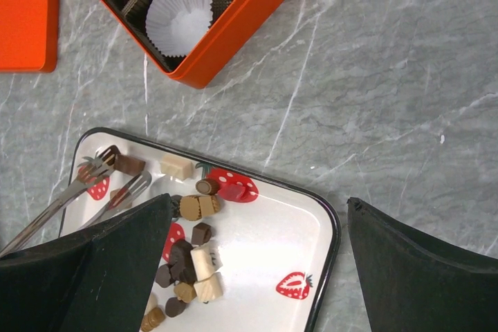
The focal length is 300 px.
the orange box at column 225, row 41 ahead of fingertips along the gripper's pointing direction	8.6 in.
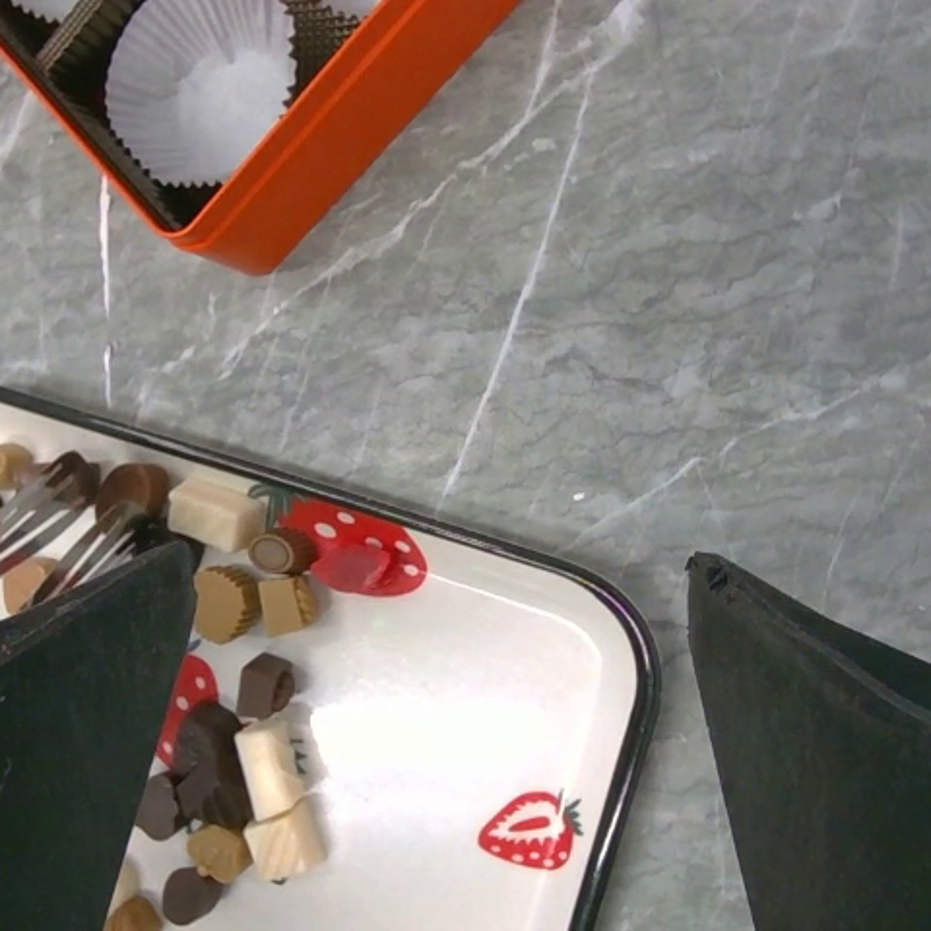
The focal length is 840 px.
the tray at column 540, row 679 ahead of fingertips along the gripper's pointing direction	2.5 in.
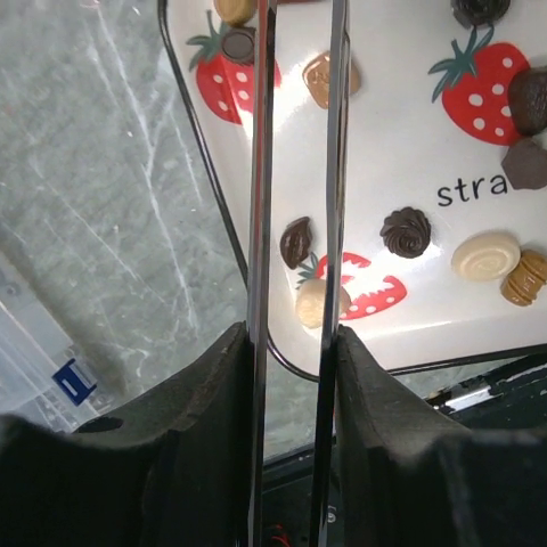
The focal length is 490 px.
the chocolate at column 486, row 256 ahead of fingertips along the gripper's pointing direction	4.1 in.
